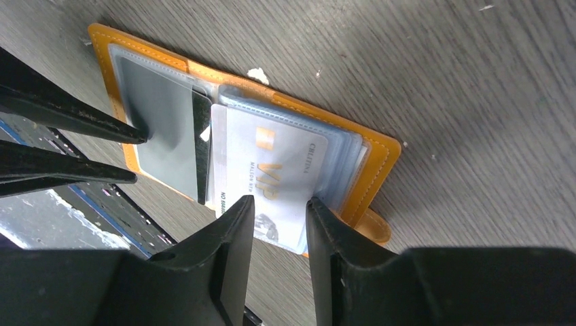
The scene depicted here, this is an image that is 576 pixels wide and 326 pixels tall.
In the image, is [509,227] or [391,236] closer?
[509,227]

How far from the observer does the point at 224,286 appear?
8.0 cm

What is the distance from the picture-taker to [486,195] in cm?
11.6

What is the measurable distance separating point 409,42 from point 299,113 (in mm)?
49

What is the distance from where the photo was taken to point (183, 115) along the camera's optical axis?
5.92 inches

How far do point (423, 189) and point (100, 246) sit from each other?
0.395 metres

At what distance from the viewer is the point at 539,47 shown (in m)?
0.082

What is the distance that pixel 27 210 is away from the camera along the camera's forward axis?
411 millimetres

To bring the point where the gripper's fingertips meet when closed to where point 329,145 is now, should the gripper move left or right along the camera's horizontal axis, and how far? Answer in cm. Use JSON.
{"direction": "right", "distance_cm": 2.2}

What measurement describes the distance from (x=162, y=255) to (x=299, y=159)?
7.5cm

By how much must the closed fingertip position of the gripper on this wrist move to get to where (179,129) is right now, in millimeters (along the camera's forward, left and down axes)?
(8, 53, -38)

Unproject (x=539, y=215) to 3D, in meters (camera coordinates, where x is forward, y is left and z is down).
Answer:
(0.111, -0.098, 0.019)

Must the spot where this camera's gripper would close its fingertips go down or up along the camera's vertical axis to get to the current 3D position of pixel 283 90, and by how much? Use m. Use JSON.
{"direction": "up", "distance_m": 0.051}

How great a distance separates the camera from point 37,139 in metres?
0.262

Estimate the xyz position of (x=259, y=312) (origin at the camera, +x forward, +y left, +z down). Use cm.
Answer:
(28.7, 2.4, 14.3)

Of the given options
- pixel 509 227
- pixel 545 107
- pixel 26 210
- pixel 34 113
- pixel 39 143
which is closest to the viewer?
pixel 545 107

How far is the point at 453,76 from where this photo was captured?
9.6 centimetres

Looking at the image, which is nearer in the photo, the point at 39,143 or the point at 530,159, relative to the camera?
the point at 530,159

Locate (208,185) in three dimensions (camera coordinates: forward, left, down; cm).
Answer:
(17.4, 4.5, 1.1)

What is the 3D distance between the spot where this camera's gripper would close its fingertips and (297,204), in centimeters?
1.0

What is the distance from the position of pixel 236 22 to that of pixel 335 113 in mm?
54

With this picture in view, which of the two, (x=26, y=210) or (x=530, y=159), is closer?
(x=530, y=159)

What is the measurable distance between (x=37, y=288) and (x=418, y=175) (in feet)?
0.407

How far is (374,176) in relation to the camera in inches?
5.07

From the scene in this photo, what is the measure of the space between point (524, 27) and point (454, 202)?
0.225 feet

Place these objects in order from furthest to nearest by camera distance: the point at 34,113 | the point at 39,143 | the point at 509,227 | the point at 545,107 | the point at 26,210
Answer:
the point at 26,210, the point at 39,143, the point at 34,113, the point at 509,227, the point at 545,107

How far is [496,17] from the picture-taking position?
82 millimetres
